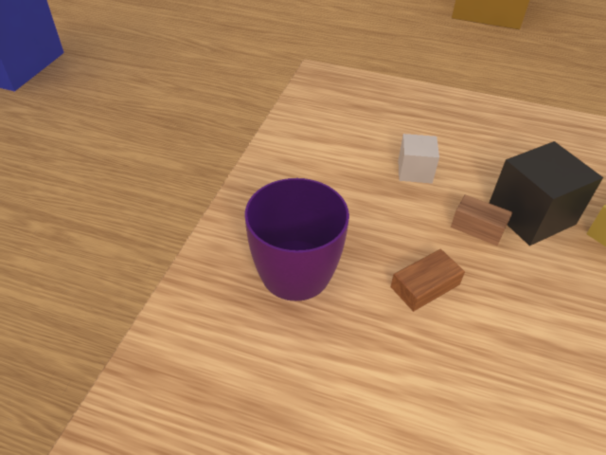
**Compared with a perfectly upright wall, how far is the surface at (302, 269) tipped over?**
4 deg

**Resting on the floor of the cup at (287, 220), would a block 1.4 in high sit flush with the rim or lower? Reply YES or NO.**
YES

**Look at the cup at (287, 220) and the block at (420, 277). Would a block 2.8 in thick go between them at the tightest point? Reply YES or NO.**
NO

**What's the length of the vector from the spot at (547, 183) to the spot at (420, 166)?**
4.7 in

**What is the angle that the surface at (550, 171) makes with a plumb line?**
90 deg

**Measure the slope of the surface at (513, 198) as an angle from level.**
90 deg

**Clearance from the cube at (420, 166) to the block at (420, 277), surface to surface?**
4.2 in

